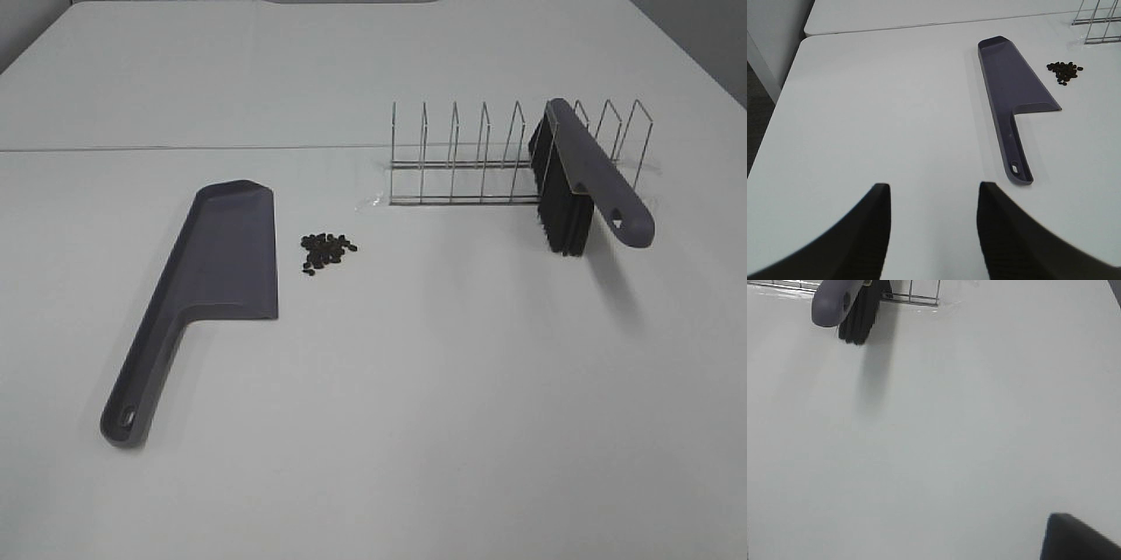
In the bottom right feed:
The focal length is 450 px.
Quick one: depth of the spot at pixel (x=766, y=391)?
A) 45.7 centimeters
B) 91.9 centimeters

A

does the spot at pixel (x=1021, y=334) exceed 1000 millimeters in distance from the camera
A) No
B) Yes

A

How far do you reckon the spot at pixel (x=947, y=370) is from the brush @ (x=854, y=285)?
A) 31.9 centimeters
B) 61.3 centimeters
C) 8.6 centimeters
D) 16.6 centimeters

D

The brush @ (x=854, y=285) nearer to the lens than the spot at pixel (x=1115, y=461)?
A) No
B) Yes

B

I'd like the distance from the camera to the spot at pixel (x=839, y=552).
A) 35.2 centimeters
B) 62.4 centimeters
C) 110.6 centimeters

A

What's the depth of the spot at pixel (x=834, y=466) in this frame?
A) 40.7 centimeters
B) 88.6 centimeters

A

